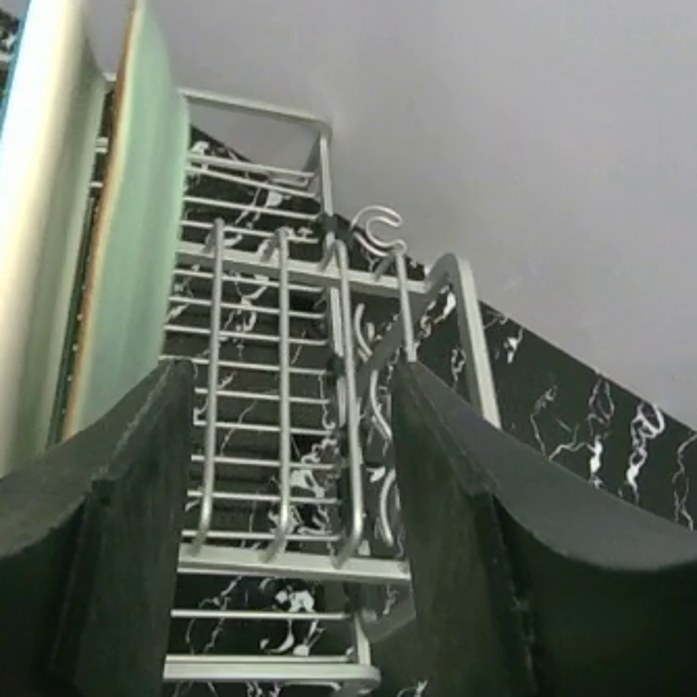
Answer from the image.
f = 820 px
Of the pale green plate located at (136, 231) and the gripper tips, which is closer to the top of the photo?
the pale green plate located at (136, 231)

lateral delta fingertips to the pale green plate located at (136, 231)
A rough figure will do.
4 cm to the left

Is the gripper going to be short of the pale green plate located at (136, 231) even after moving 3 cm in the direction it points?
yes

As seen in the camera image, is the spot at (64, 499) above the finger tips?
no

